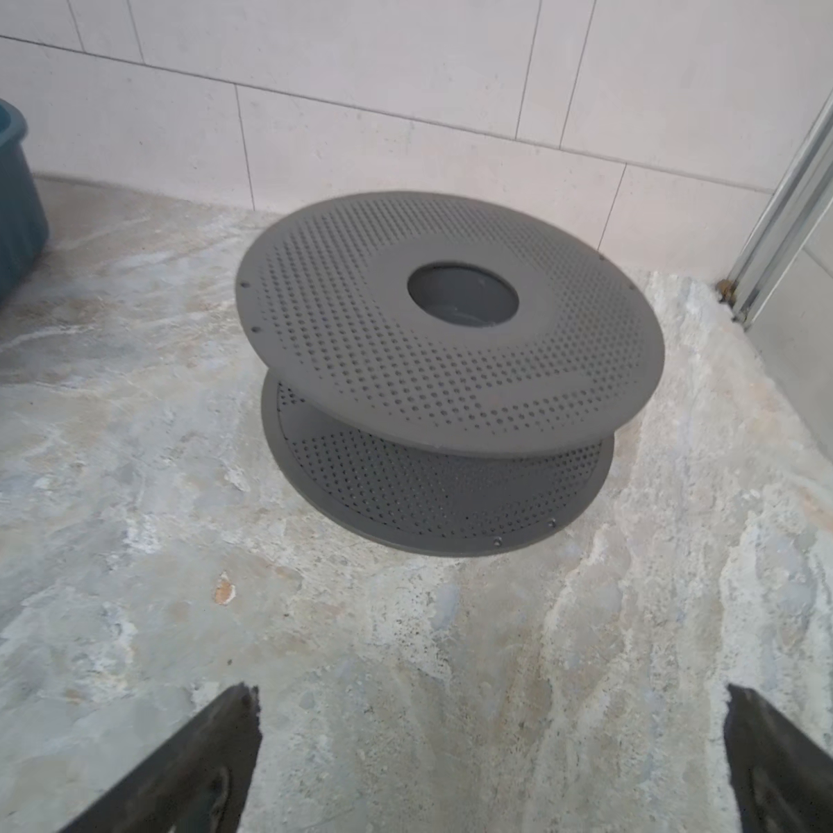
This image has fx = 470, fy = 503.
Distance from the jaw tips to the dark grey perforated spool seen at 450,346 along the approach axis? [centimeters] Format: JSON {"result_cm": 13.2}
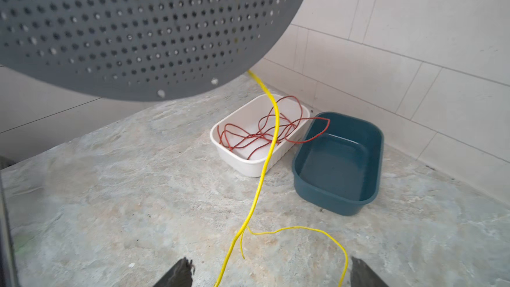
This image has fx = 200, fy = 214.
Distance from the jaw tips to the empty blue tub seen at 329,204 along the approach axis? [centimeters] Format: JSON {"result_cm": 23.0}
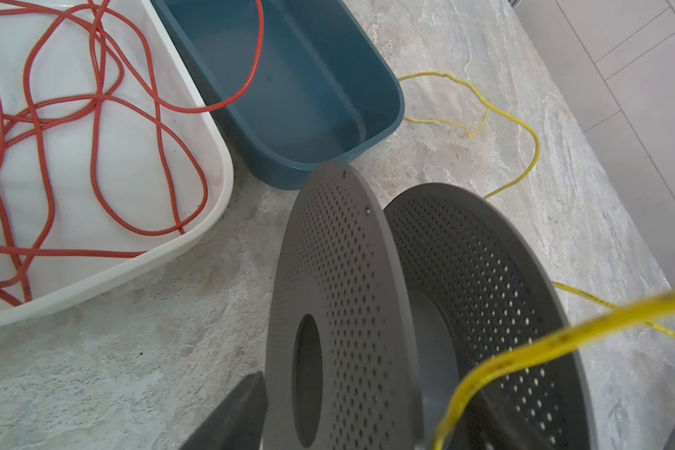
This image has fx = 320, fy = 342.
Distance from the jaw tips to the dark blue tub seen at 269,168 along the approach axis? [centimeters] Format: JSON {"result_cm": 17.4}
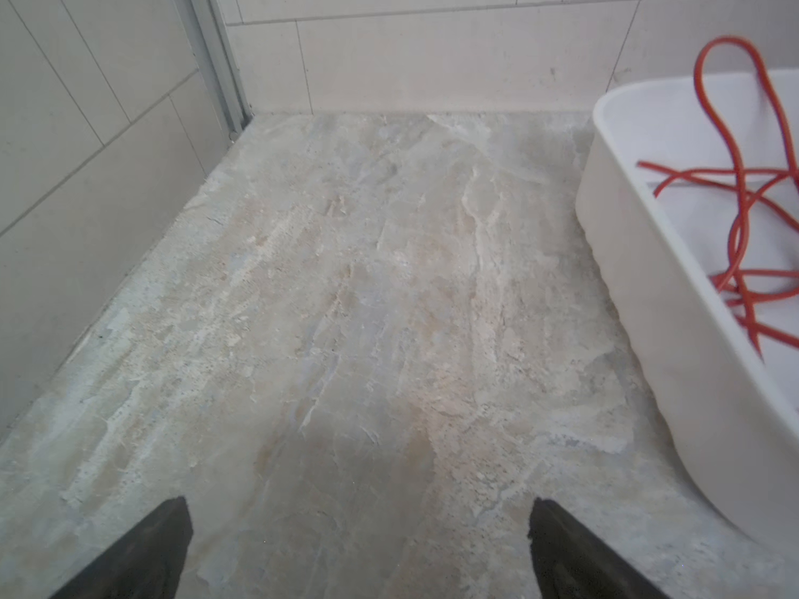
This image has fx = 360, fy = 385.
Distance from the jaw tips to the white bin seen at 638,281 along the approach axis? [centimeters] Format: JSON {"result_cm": 9.0}
